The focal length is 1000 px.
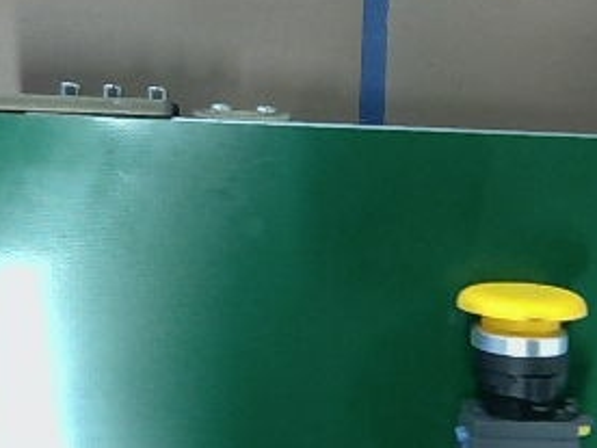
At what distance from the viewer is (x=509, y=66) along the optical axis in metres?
0.393

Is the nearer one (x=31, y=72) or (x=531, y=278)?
(x=531, y=278)

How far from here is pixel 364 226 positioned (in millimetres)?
330

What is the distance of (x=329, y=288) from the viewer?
0.332 m

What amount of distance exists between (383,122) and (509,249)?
3.43 inches

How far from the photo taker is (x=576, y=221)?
0.330m

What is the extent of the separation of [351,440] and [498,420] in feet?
0.165

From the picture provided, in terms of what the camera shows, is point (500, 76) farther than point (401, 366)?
Yes

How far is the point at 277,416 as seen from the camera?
13.17 inches

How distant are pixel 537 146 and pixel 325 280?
0.269 feet

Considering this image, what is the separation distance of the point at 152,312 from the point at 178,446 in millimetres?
46

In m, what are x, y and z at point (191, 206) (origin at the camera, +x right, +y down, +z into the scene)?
(-0.035, -0.006, 0.329)

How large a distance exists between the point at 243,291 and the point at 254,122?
5.6 cm

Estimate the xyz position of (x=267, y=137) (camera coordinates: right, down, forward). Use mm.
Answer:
(-10, -28, 327)

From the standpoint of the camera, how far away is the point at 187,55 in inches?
15.44

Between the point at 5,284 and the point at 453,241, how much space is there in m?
0.148

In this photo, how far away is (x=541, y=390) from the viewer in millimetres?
319

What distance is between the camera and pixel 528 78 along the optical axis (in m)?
0.393

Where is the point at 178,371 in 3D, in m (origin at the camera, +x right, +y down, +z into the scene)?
(-0.040, 0.049, 0.334)

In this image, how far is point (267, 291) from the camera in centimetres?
33.2
